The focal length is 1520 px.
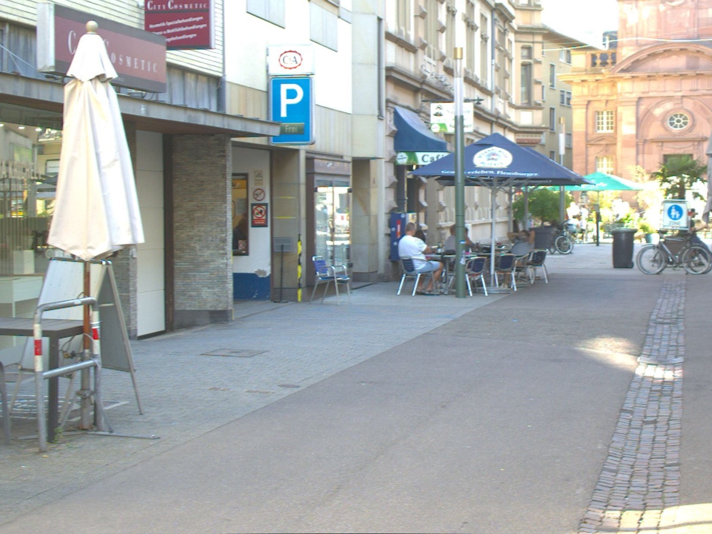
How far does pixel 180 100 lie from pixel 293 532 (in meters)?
11.9

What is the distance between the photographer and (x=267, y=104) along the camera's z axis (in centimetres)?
2269

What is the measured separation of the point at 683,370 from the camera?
16574 millimetres

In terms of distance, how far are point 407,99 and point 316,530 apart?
26.0m

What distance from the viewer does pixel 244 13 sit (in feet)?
70.7

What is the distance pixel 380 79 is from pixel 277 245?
5447 mm

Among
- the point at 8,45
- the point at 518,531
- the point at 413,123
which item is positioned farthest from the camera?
the point at 413,123

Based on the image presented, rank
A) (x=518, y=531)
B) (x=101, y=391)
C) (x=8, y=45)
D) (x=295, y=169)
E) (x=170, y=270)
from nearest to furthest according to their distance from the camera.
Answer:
(x=518, y=531), (x=101, y=391), (x=8, y=45), (x=170, y=270), (x=295, y=169)

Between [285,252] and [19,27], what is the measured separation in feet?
38.4

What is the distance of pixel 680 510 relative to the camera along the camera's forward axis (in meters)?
8.37

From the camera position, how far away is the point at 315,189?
2553cm

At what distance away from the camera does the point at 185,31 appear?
57.1 feet

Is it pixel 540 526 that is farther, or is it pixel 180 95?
pixel 180 95

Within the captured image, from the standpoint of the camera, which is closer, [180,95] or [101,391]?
[101,391]

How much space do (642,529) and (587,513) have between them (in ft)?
1.20

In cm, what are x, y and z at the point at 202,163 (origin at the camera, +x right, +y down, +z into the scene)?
(-210, -140, 2080)

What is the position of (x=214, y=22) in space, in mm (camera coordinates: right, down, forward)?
(-1618, -2772, 17358)

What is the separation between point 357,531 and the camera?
7.62 metres

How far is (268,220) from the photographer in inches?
1010

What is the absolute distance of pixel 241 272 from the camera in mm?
20925

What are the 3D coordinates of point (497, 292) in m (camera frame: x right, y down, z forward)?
(2.68, 0.48, 29.00)

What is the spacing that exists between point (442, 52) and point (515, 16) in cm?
1526

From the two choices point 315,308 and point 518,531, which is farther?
point 315,308
